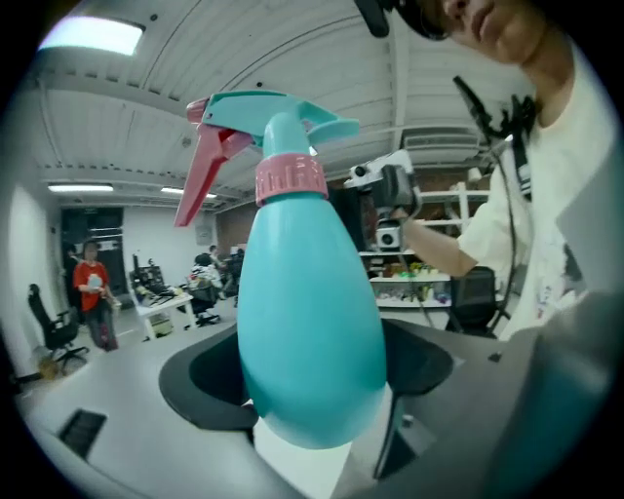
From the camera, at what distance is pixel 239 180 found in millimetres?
3498

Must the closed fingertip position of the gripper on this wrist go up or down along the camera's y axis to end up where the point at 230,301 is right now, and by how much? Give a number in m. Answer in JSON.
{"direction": "down", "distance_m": 1.286}

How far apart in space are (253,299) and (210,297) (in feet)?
8.836

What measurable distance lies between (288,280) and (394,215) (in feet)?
0.597

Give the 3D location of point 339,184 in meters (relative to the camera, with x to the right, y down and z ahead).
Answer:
(0.673, -1.503, 3.226)

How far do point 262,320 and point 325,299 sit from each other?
0.031 metres

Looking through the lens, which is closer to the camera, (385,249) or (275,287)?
(275,287)

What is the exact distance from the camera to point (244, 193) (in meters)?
4.322

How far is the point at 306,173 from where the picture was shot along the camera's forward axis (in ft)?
0.268

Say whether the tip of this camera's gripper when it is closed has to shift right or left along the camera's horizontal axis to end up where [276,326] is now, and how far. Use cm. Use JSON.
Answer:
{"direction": "left", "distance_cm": 2.4}

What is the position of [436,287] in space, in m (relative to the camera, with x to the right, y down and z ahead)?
(2.350, 0.731, 2.219)

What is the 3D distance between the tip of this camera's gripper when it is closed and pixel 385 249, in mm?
142

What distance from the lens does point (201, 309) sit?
1.949m

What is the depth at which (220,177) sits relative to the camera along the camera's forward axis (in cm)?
312.8

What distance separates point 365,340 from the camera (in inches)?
2.54

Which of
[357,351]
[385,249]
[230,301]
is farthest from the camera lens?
[230,301]

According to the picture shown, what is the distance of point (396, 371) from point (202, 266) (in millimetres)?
2951

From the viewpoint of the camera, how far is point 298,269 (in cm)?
6.9

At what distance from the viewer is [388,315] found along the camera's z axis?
2347 millimetres

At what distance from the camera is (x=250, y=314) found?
0.226ft

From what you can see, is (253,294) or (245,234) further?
(245,234)

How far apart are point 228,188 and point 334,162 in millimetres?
3074

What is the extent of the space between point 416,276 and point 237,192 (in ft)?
16.718

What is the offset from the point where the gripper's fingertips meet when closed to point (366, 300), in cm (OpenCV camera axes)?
(2.2, -2.6, -3.7)

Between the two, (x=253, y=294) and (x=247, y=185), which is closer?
(x=253, y=294)

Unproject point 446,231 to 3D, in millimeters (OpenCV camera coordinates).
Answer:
(2462, -322, 2114)

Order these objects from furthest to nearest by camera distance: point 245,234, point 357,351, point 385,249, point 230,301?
point 245,234 > point 230,301 > point 385,249 > point 357,351
